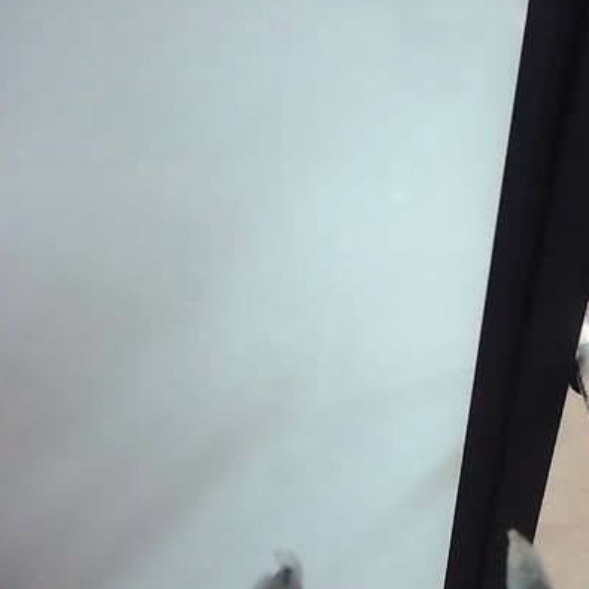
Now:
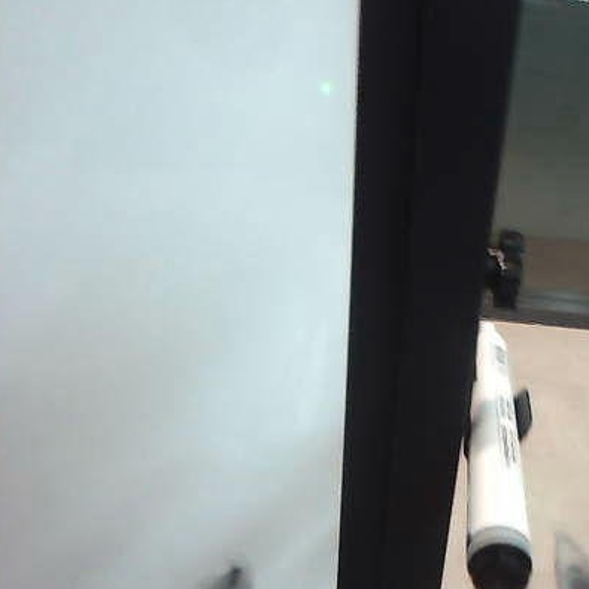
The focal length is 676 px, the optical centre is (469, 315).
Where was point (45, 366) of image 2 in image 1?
[253, 322]
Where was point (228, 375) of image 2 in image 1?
[393, 325]
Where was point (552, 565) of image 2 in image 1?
[556, 520]
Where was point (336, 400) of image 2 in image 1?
[472, 343]
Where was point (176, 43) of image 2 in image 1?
[384, 81]
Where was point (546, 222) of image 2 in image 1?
hidden
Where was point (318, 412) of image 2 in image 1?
[457, 352]
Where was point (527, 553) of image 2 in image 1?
out of view
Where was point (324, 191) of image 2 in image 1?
[479, 185]
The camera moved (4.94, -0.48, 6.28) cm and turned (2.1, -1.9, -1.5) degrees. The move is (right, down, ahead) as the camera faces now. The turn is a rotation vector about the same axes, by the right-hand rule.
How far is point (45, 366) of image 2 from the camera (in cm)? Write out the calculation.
Match in image 1: (253, 322)
Lens distortion: small
Without the rotation = (253, 322) rotated by (-2.1, 1.9, 1.5) degrees = (277, 341)
Shift in x = 277 − 45 = 232 px
Pixels from centre = 277 − 469 = -192 px
Depth = (focal length × move right − pixels from centre × move ahead) / shift = (676 × 4.94 − (-192) × 6.28) / 232 = (3339.44 − (-1205.76)) / 232 = 4545.2 / 232 = 19.6 cm
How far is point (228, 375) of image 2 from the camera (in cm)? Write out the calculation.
Match in image 1: (393, 325)
Lens distortion: small
Without the rotation = (393, 325) rotated by (-2.1, 1.9, 1.5) degrees = (415, 348)
Shift in x = 415 − 228 = 187 px
Pixels from centre = 415 − 469 = -54 px
Depth = (focal length × move right − pixels from centre × move ahead) / shift = (676 × 4.94 − (-54) × 6.28) / 187 = (3339.44 − (-339.12)) / 187 = 3678.56 / 187 = 19.7 cm
